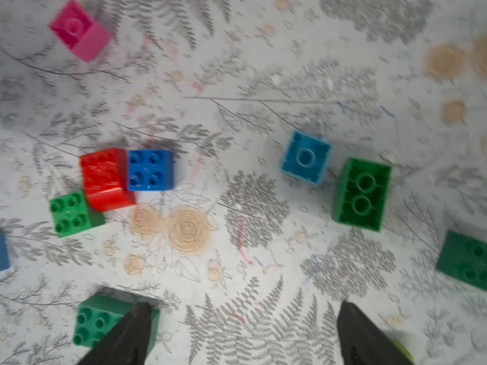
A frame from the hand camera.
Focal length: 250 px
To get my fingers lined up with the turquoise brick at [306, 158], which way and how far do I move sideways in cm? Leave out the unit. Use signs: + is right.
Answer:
4.7
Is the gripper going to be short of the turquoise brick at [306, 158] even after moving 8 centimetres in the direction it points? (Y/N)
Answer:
Y
